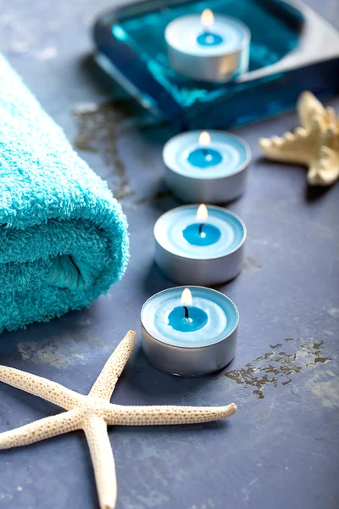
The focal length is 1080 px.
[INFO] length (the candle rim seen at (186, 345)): 1.6 in
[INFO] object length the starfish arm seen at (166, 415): 1.9 in
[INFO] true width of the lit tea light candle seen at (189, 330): 1.4 in
